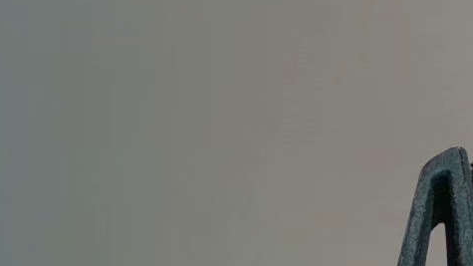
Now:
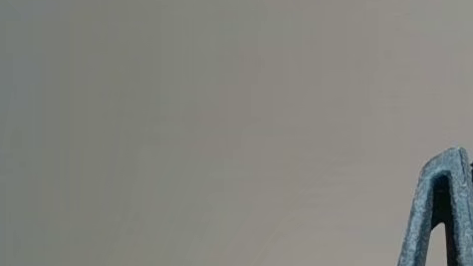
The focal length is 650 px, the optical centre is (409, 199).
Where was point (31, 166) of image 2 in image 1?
[213, 176]
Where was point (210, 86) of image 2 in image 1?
[412, 96]
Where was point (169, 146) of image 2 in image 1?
[359, 155]
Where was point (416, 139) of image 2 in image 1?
out of view
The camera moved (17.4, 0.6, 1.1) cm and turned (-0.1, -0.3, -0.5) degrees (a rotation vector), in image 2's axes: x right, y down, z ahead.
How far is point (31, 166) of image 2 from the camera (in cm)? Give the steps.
In image 1: (213, 176)
Lens distortion: small
Without the rotation = (213, 176) rotated by (0.1, 0.3, 0.5) degrees = (217, 173)
Disparity in x = 217 - 31 = 186 px
Pixels from centre = 217 - 409 = -192 px
Depth = (focal length * move right - pixels from centre * move ahead) / disparity = (650 * 17.4 - (-192) * 1.1) / 186 = (11310 - (-211.2)) / 186 = 11521.2 / 186 = 61.9 cm
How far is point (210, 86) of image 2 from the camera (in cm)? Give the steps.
In image 1: (412, 96)
Lens distortion: small
Without the rotation = (412, 96) rotated by (0.1, 0.3, 0.5) degrees = (416, 95)
Disparity in x = 416 - 210 = 206 px
Pixels from centre = 416 - 409 = 7 px
Depth = (focal length * move right - pixels from centre * move ahead) / disparity = (650 * 17.4 - 7 * 1.1) / 206 = (11310 - 7.7) / 206 = 11302.3 / 206 = 54.9 cm
